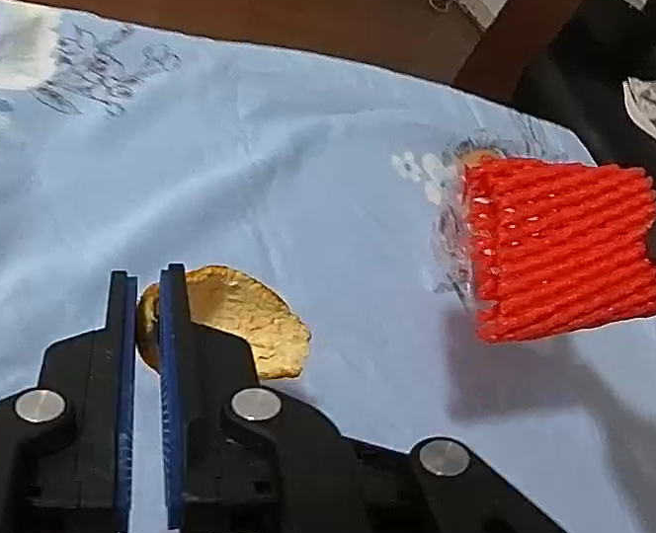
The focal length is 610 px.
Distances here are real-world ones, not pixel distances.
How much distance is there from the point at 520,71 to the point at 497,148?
40.02 inches

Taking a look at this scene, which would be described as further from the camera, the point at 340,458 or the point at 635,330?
the point at 635,330

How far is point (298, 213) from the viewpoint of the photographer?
0.298 m

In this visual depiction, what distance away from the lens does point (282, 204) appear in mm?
295

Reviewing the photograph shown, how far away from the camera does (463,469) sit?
0.078 m

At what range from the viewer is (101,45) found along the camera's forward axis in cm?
27.9

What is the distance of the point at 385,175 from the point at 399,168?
0.053ft

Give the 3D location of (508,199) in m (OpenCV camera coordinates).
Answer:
(0.064, -0.020, 0.208)

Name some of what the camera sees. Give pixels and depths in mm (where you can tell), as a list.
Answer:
- yellow-brown bread slice [238,320]
- blue tablecloth [194,172]: 275 mm

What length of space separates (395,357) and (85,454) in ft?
0.701

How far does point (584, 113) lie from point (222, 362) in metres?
1.263

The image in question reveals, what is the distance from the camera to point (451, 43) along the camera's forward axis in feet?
6.630

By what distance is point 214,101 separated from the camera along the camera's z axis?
1.011ft

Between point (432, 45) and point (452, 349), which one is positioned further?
point (432, 45)

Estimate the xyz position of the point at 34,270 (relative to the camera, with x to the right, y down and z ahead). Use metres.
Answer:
(-0.104, 0.004, 0.201)

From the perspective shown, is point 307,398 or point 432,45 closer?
point 307,398

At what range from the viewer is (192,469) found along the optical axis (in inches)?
2.99

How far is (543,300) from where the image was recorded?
19.9 cm
